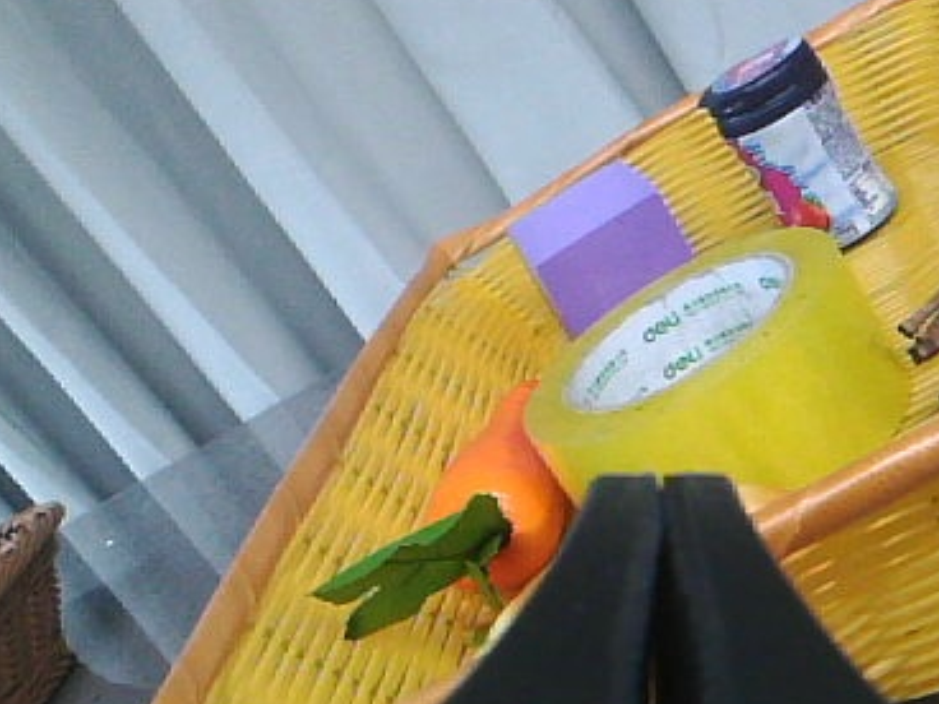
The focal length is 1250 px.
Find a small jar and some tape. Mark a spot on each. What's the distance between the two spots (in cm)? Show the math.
Small jar: pixel (774, 103), depth ≈ 47.0 cm
Tape: pixel (751, 366), depth ≈ 33.6 cm
Difference across the image ≈ 8.9 cm
Depth difference = 47.0 - 33.6 = 13.4 cm
Total distance = √(difference across the image² + depth difference²) = √(8.9² + 13.4²) = 16.1 cm
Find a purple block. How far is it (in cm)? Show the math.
Location: (603, 238)
Opposite edges: (541, 281), (662, 201)
Span in the image = √((662 - 541)² + (281 - 201)²) = 145 px
True span ≈ 5.7 cm
Distance = focal length · true span / span in the image = 1250 · 5.7 / 145 = 49.1 cm
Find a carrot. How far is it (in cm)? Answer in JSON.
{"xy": [496, 516], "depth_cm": 37.2}
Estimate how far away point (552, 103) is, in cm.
74.7
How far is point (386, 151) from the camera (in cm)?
77.6
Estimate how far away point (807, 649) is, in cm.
8.2
